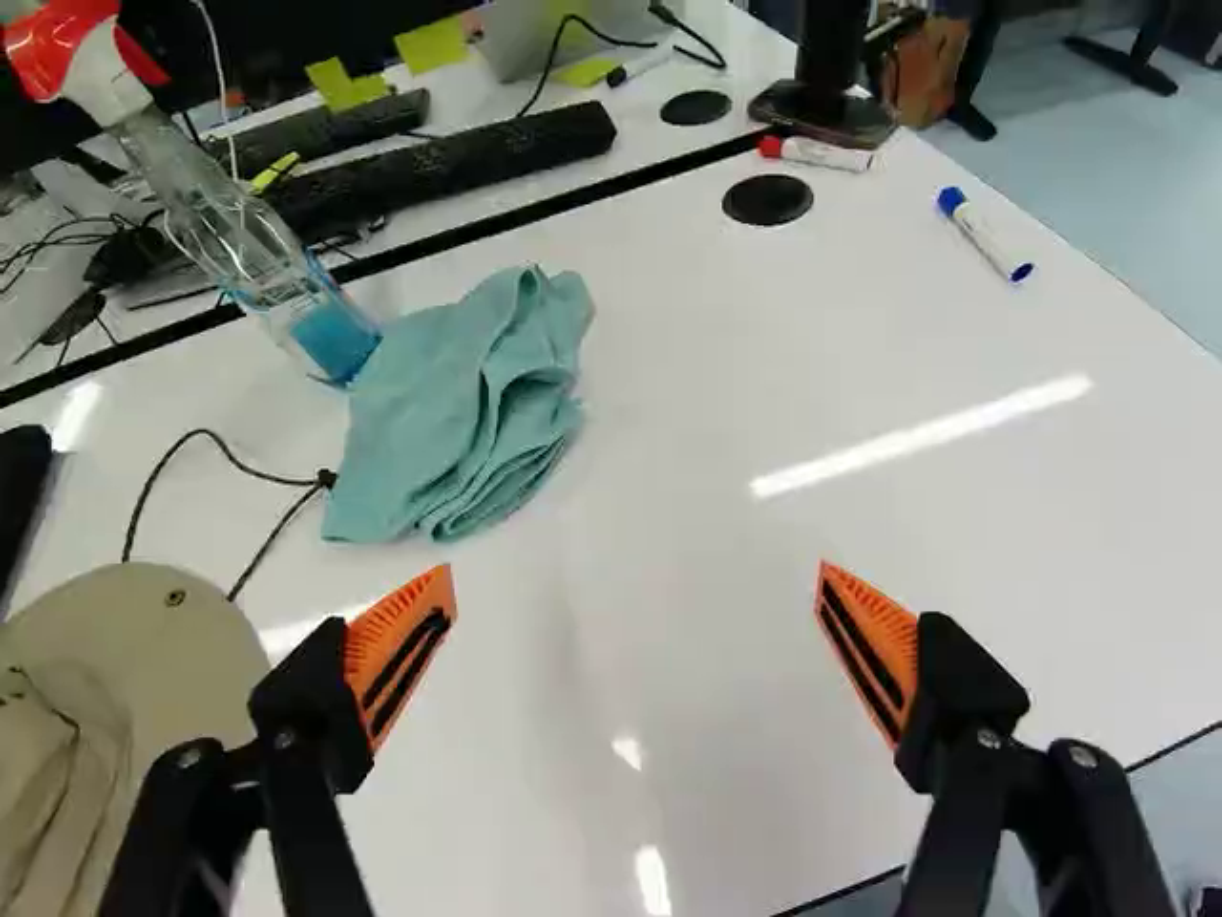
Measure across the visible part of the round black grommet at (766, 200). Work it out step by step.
Real size ≈ 8.9 cm
Edges: (722, 200), (812, 200)
Size in the image = 812 - 722 = 90 px
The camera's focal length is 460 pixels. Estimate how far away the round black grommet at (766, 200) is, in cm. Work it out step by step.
Depth = focal length * real size / size in the image = 460 * 8.9 / 90 = 45.5 cm
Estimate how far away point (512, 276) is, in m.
0.396
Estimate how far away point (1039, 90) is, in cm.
182.8
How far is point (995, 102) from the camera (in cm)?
181.4
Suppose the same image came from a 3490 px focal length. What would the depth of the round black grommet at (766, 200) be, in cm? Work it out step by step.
Depth = focal length * real size / size in the image = 3490 * 8.9 / 90 = 345.1 cm
